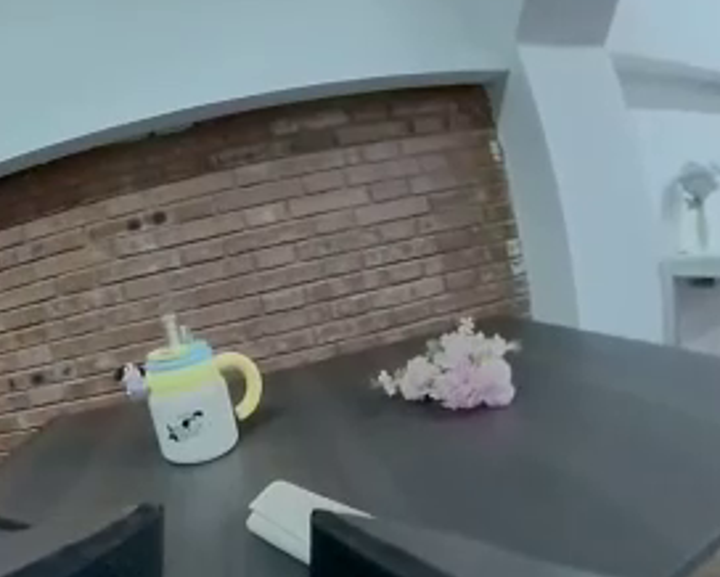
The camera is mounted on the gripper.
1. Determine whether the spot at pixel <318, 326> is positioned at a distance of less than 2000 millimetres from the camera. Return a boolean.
true
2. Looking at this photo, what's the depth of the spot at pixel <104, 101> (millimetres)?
about 794 millimetres
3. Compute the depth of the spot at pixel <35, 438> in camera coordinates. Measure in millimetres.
about 620 millimetres
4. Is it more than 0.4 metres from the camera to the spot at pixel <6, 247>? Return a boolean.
true
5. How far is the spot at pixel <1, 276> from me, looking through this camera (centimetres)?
about 80.6 centimetres
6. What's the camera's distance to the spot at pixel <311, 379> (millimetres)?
about 815 millimetres
